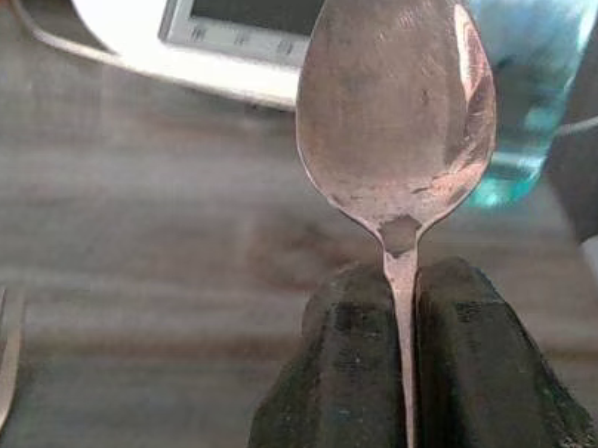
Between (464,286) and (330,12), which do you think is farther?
(330,12)

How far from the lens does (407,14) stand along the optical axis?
0.392 ft

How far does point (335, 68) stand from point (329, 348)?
0.232ft

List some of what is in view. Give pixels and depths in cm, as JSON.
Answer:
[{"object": "metal spoon", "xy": [397, 83], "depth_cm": 11.8}]

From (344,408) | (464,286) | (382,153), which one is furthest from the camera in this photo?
(382,153)

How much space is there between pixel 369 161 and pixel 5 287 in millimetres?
146

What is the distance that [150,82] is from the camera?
0.370 metres

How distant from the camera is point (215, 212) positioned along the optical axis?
0.258 metres

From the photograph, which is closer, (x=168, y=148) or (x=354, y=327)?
(x=354, y=327)

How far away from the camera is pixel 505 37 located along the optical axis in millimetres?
242

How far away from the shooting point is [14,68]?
1.212ft

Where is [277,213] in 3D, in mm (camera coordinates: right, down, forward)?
(-9, -4, 262)

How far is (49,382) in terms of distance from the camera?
0.174 meters

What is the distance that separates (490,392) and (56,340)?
158 mm

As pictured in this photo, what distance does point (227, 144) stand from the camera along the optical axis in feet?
1.025

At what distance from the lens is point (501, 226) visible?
0.890 ft

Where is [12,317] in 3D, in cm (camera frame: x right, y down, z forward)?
(-9.1, 3.0, 19.4)

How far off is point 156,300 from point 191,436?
2.29 inches
